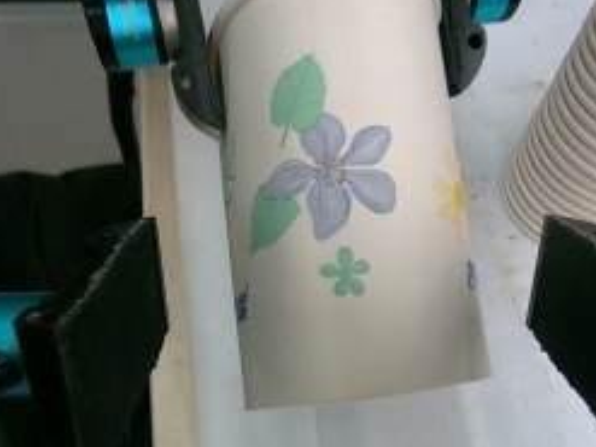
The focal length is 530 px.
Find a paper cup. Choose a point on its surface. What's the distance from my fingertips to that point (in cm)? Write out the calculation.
Where the fingertips would meet: pixel (347, 307), depth ≈ 11.2 cm
Paper cup: pixel (353, 271), depth ≈ 9.7 cm
Ahead = object depth - fingertip depth = 9.7 - 11.2 = -1.5 cm
Right of the fingertips ≈ 0.0 cm
Down from the fingertips ≈ -0.8 cm
Distance = √(ahead² + right² + down²) = √((-1.5)² + 0.0² + (-0.8)²) = 1.7 cm
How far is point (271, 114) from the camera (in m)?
0.104
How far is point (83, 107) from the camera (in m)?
1.103
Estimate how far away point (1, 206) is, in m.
0.357
